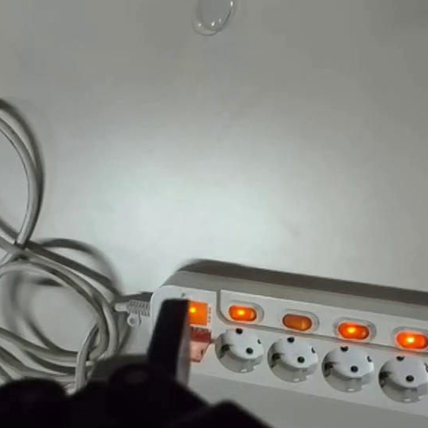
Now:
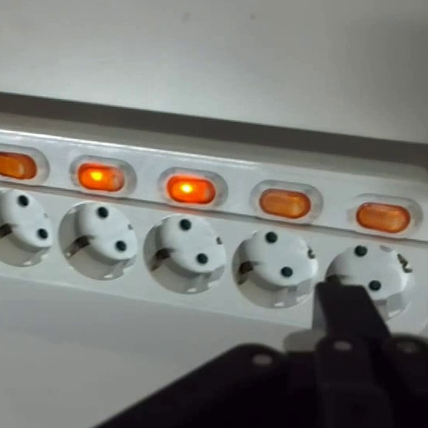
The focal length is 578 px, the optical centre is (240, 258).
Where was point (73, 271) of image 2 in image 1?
[328, 386]
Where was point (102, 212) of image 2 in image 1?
[344, 348]
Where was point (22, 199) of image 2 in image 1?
[290, 339]
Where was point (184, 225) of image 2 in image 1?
[400, 357]
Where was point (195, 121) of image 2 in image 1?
[407, 293]
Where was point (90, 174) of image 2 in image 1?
[347, 329]
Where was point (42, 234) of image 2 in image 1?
[300, 360]
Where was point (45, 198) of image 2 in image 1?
[315, 341]
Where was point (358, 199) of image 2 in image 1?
out of view
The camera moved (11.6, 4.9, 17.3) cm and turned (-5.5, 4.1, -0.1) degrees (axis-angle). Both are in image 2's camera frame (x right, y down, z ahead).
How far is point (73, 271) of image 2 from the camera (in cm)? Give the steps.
In image 1: (328, 386)
Lens distortion: small
Without the rotation = (328, 386) rotated by (5.5, -4.1, 0.1) degrees = (285, 328)
Shift in x = 285 - 73 = 212 px
Pixels from centre = 285 - 240 = 45 px
Depth = (focal length · move right - pixels from centre · move ahead) / shift = (578 · 11.6 - 45 · 17.3) / 212 = (6704.8 - 778.5) / 212 = 5926.3 / 212 = 28.0 cm
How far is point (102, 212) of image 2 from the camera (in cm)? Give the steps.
In image 1: (344, 348)
Lens distortion: small
Without the rotation = (344, 348) rotated by (5.5, -4.1, 0.1) degrees = (301, 291)
Shift in x = 301 - 102 = 199 px
Pixels from centre = 301 - 240 = 61 px
Depth = (focal length · move right - pixels from centre · move ahead) / shift = (578 · 11.6 - 61 · 17.3) / 199 = (6704.8 - 1055.3) / 199 = 5649.5 / 199 = 28.4 cm
